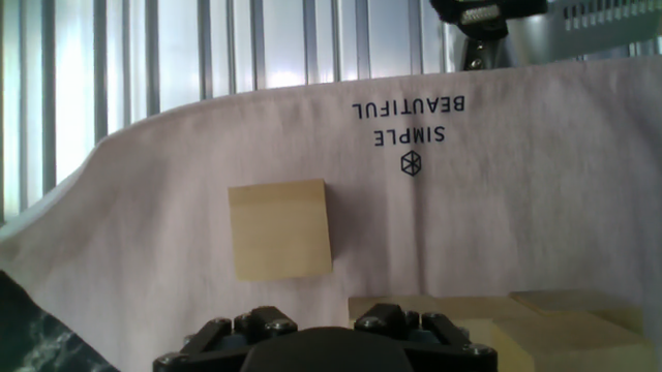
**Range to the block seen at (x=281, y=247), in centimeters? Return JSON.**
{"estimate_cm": 28.8}

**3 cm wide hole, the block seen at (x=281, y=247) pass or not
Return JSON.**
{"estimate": false}

